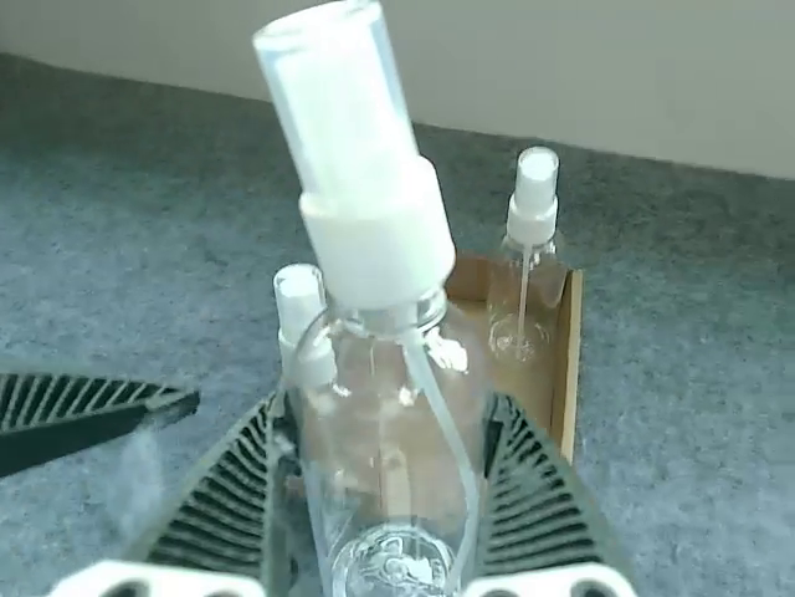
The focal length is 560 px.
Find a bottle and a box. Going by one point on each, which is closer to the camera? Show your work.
Bottle: at (528, 273), depth ≈ 28.5 cm
Box: at (548, 401), depth ≈ 32.6 cm
Depths: 28.5 < 32.6
Closer: bottle
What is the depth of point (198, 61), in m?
0.534
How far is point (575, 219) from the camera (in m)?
0.414
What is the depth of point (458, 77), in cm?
45.4
